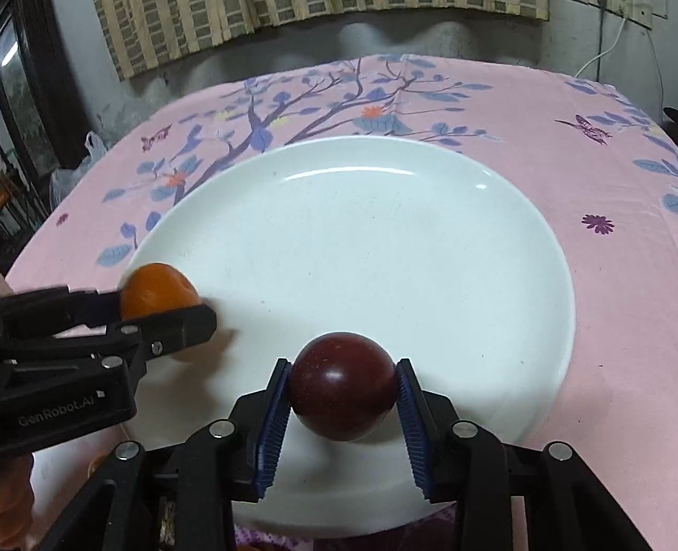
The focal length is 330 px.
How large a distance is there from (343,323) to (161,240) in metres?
0.142

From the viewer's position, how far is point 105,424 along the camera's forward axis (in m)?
0.070

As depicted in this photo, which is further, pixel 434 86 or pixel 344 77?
pixel 344 77

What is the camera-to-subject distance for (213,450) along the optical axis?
64mm

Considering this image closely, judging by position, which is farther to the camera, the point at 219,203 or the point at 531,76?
the point at 531,76

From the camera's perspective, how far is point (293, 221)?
225 mm

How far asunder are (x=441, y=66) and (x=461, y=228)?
39.4 centimetres

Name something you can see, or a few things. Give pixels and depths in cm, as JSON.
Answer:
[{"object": "orange", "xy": [157, 289], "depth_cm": 13.3}, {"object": "dark red plum", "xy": [341, 384], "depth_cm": 9.7}]

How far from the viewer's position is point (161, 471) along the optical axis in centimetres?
5.9

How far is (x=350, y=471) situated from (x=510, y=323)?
10.2cm

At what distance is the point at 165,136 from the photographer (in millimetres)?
424

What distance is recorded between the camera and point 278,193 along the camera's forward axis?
244mm

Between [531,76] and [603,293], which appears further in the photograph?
[531,76]

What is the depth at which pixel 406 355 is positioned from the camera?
0.490ft

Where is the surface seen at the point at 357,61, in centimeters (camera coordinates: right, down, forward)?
(2.9, -36.1, 46.6)

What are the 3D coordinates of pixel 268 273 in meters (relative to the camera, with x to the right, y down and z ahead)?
(-0.043, -0.001, 0.199)

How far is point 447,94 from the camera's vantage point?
356mm

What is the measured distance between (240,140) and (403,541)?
1.274ft
